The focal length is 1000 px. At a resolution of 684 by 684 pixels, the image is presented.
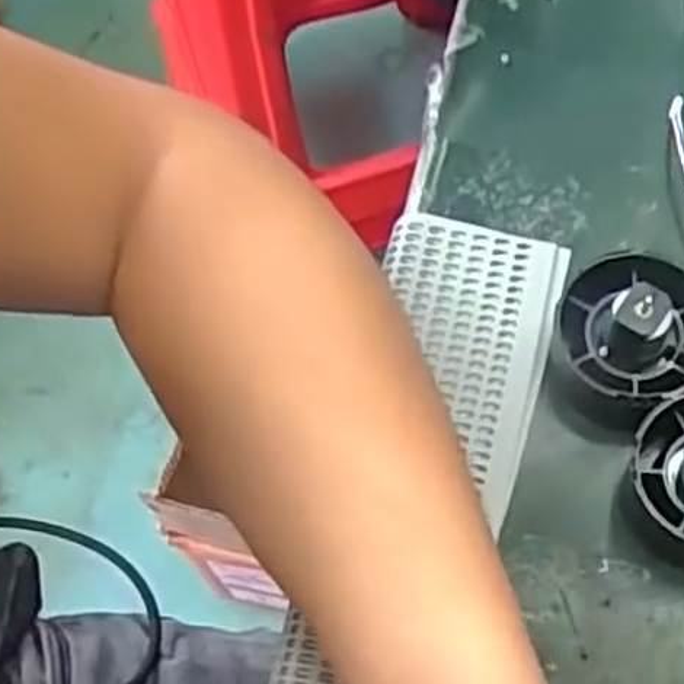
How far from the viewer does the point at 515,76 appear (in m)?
0.403

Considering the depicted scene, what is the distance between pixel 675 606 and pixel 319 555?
116 millimetres

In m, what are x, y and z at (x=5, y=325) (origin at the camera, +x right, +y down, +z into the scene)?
(-0.395, -0.009, 1.308)

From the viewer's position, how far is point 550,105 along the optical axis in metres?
0.396

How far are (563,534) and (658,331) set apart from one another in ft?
0.231

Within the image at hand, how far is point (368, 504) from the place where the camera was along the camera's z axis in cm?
25.3

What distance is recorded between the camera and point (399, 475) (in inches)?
10.09

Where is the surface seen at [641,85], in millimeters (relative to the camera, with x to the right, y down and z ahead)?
(119, -99, 406)

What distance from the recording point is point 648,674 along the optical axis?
28.1 cm

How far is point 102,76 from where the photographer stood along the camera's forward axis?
1.087 ft

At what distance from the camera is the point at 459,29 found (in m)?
0.405

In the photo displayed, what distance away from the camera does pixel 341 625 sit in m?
0.257

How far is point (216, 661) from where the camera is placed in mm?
489

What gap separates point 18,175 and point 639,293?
18.4 cm

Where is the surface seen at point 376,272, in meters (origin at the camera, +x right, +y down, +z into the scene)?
(0.012, -0.020, 0.317)
